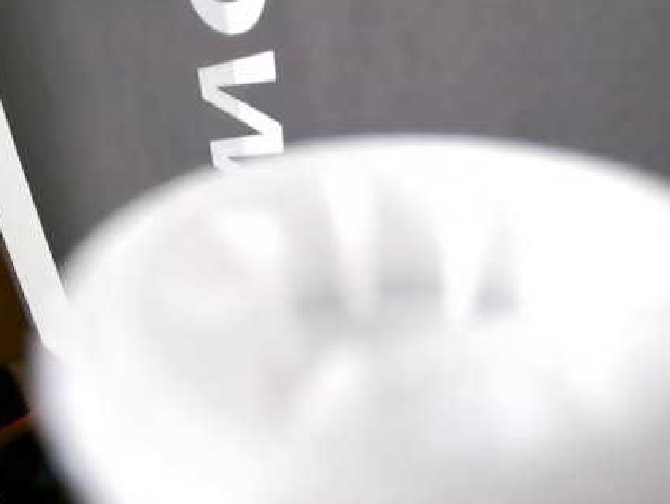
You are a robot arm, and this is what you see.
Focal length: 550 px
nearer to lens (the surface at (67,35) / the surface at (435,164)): The surface at (435,164).
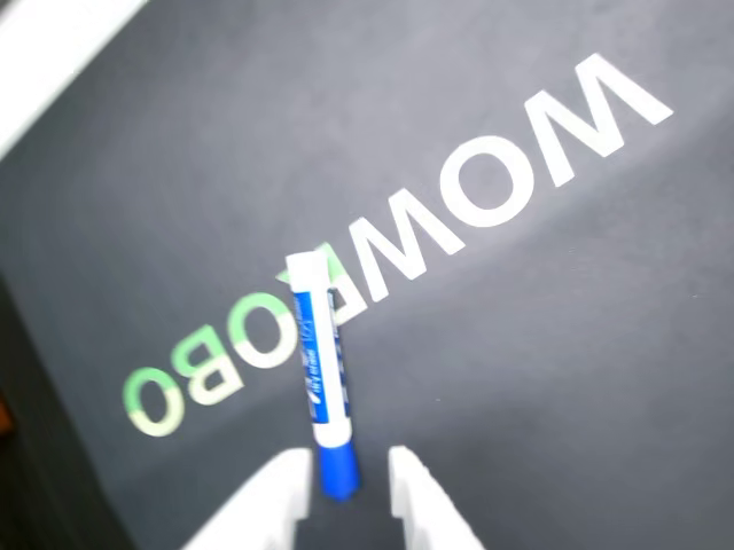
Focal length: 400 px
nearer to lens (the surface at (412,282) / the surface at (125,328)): The surface at (412,282).
